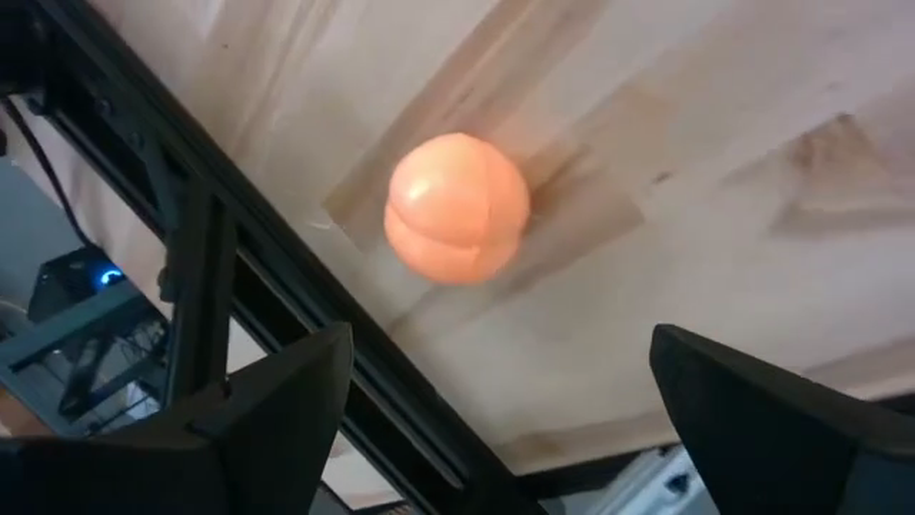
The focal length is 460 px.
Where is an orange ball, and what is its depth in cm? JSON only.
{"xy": [458, 208], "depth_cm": 16.6}
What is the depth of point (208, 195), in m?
0.238
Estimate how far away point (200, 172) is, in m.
0.242
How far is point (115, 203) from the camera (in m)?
0.309
